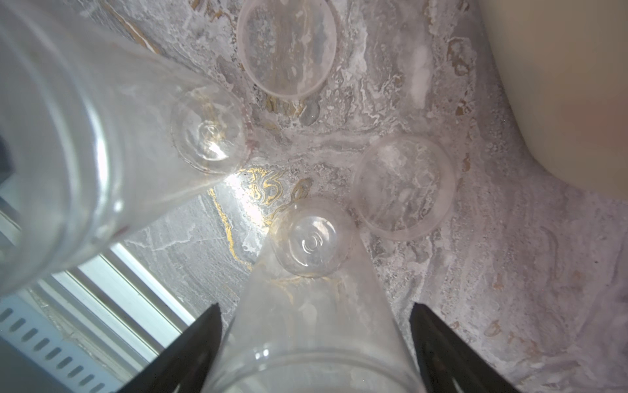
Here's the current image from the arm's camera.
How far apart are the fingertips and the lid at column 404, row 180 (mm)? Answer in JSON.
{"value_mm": 102}
